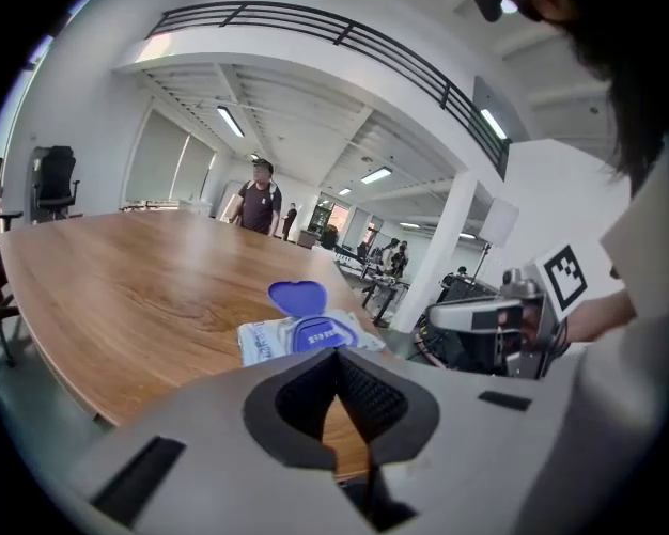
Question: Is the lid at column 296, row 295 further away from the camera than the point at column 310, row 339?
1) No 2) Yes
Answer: 2

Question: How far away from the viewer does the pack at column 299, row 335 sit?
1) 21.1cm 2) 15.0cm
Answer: 1

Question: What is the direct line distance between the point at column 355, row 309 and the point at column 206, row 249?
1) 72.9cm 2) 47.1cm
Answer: 2

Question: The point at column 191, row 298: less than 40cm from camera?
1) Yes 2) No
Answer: 1

